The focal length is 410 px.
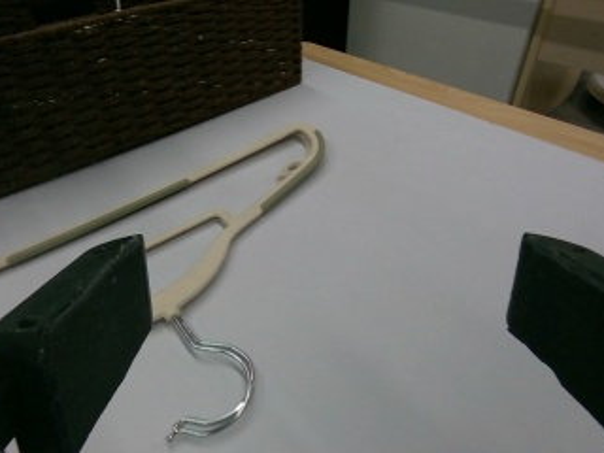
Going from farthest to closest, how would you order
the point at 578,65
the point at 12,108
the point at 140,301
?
the point at 578,65, the point at 12,108, the point at 140,301

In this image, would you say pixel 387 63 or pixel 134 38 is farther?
pixel 387 63

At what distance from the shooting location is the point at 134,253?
84mm

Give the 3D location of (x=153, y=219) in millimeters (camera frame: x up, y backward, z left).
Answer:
(5, -331, 121)

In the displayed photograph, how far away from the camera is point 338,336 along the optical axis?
242 millimetres

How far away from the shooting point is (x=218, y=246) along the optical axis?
0.981 ft

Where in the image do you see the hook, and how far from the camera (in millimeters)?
(246, 372), 226 millimeters

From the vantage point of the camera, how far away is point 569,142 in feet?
1.401

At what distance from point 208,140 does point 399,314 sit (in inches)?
10.67

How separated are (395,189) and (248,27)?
9.48 inches

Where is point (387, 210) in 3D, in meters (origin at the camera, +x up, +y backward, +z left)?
(0.013, -0.327, -0.068)

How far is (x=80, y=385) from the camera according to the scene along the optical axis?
0.214 ft

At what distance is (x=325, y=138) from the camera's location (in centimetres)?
41.5

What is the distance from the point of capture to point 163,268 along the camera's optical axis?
0.951 ft

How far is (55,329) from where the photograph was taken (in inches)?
2.35

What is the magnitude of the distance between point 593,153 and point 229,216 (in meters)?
0.361

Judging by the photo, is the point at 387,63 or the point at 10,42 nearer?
the point at 10,42

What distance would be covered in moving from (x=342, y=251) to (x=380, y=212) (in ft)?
0.178
